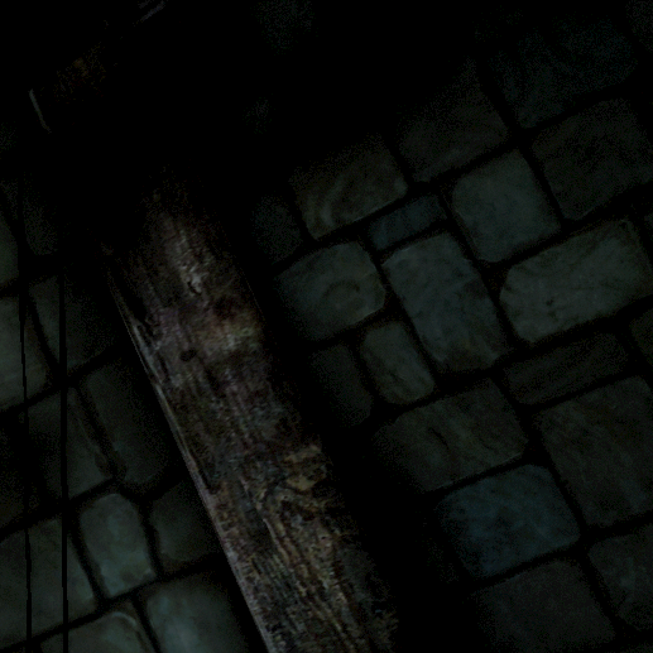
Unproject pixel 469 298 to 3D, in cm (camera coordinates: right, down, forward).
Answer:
(50, -10, 145)

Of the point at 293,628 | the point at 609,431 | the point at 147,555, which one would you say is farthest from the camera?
the point at 609,431

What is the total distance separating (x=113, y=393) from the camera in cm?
104

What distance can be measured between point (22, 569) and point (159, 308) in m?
0.84

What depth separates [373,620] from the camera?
36.4 inches

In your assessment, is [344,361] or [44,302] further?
[344,361]

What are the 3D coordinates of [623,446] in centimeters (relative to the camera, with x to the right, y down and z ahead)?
(97, 39, 138)

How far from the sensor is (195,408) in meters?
0.98

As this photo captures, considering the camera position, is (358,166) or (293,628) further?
(358,166)

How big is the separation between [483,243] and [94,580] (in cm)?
156

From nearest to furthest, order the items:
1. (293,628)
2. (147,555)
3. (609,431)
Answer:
(293,628)
(147,555)
(609,431)

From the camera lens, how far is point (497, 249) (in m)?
1.44

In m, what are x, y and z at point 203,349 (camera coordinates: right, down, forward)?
(-0.30, 0.06, 0.98)

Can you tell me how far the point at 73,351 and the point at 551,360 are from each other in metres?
1.48

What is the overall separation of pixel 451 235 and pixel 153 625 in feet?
4.86

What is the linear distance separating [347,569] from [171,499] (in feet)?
1.54

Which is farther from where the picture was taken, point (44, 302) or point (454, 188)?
point (454, 188)

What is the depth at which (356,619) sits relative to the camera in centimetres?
93

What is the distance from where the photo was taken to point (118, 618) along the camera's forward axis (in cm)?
102

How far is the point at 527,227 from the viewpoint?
1.42m

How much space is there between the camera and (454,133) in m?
1.46

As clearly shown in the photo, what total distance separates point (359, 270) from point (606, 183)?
0.85 meters

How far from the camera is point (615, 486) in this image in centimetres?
138
